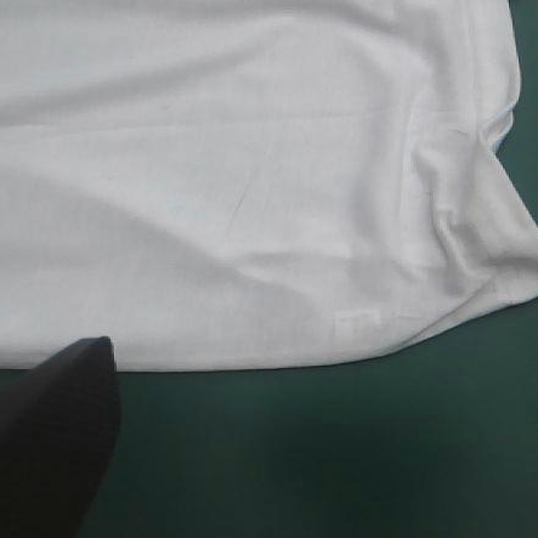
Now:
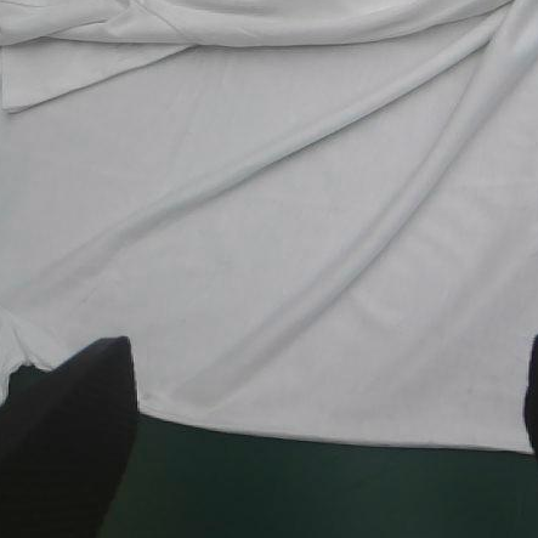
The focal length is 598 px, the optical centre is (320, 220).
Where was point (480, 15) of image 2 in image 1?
out of view
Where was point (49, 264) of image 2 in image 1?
out of view
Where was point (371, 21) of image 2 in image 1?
out of view
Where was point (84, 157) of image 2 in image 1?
out of view
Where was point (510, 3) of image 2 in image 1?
out of view
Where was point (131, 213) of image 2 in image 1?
out of view
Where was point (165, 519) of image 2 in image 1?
out of view
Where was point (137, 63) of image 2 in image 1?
out of view
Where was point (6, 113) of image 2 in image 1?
out of view
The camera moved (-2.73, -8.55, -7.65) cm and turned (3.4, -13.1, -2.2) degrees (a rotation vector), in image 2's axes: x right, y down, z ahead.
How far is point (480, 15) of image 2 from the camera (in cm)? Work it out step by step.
Same point in image 1: out of view, so can't triangulate
Depth ~ 43.5 cm
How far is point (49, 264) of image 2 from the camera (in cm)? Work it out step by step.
Same point in image 1: out of view, so can't triangulate
Depth ~ 45.7 cm
